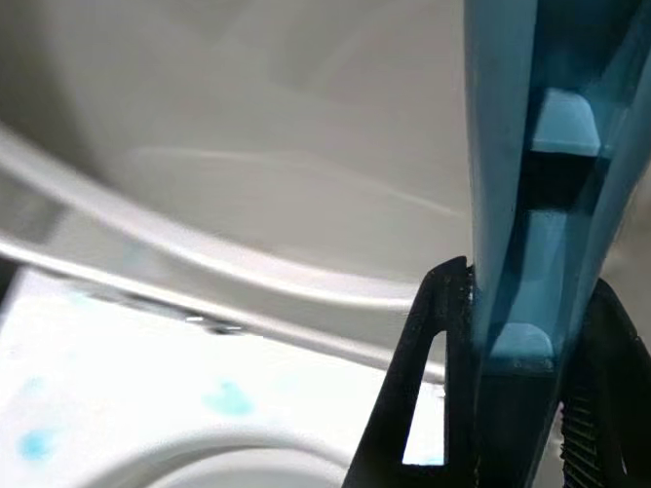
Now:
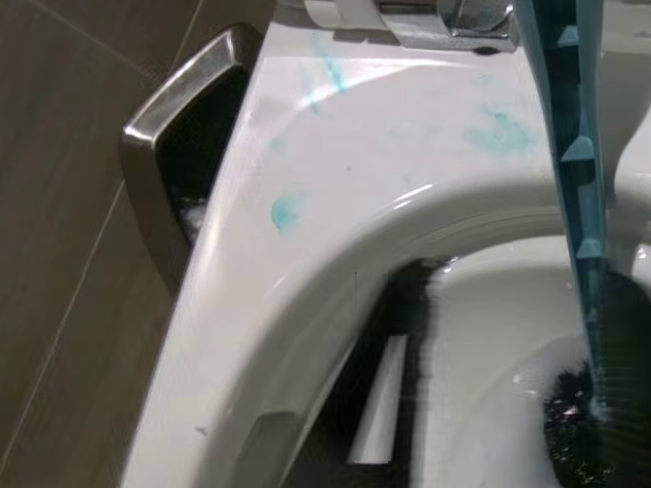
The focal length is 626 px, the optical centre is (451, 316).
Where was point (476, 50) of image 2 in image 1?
[211, 328]
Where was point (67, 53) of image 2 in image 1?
out of view
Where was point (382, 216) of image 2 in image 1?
[129, 455]
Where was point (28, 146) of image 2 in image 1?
out of view
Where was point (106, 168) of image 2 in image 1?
out of view
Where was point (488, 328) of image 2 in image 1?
out of view
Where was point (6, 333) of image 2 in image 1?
out of view
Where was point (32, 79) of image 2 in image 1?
out of view
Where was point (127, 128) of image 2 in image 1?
out of view
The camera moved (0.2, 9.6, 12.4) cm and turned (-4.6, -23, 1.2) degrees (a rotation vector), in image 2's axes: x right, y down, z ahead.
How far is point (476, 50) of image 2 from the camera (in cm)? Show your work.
Match in image 1: (211, 328)
Lens distortion: small
Corrected for the turn = (211, 328) rotated by (4.6, 23, -1.2) degrees = (473, 280)
Parallax in y = 280 - 50 = 230 px
Pixels from centre = 280 - 316 = -36 px
Depth = (focal length × move down - pixels from centre × move ahead) / parallax = (626 × 9.6 - (-36) × 12.4) / 230 = (6009.6 - (-446.4)) / 230 = 6456 / 230 = 28.1 cm
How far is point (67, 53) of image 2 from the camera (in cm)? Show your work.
Match in image 1: out of view, so can't triangulate
Estimated depth ≈ 50.0 cm
